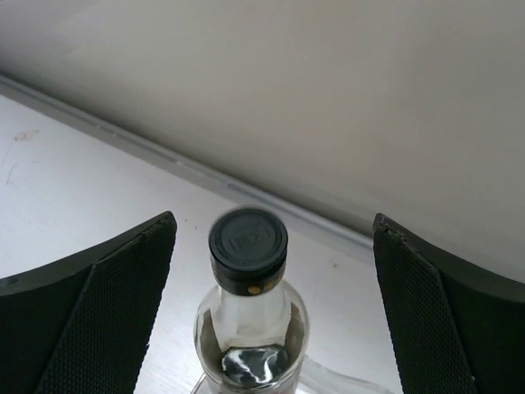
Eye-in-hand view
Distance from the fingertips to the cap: 17 millimeters.
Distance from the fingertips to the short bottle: 51 millimeters.
